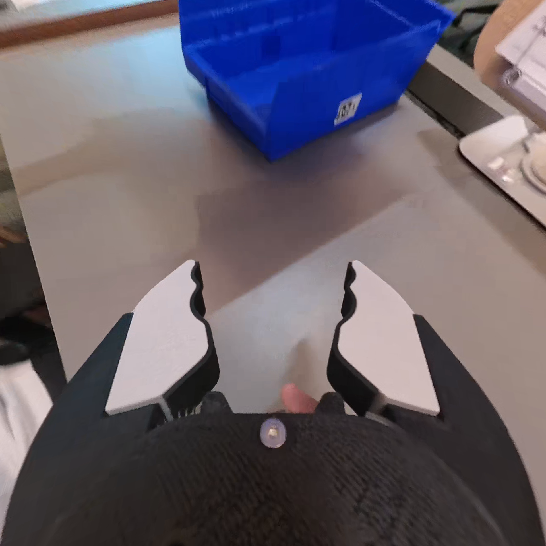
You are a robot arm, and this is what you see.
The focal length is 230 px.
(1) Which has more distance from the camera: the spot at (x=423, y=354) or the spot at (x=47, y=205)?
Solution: spot at (x=47, y=205)
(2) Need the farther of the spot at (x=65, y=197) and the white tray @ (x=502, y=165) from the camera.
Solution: white tray @ (x=502, y=165)
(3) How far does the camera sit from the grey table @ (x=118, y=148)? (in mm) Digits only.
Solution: 315
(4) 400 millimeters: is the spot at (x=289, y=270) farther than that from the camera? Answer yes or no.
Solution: No
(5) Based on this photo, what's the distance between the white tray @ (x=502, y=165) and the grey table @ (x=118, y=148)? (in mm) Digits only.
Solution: 543
